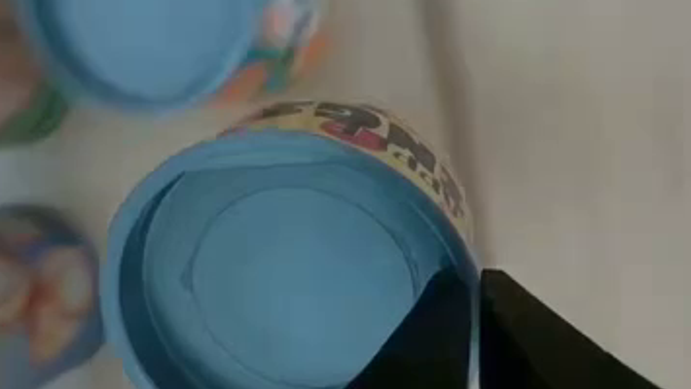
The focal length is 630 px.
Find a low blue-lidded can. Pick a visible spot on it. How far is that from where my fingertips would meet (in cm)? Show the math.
Where the fingertips would meet: pixel (467, 296), depth ~ 11.0 cm
Low blue-lidded can: pixel (289, 230), depth ~ 11.6 cm
Forward = object depth - fingertip depth = 11.6 - 11.0 = 0.6 cm
Right of the fingertips ~ -3.2 cm
Down from the fingertips ~ -1.1 cm
Distance = sqrt(forward**2 + right**2 + down**2) = sqrt(0.6**2 + (-3.2)**2 + (-1.1)**2) = 3.4 cm
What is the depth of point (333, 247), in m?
0.115
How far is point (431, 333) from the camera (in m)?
0.080
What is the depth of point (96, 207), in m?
0.225
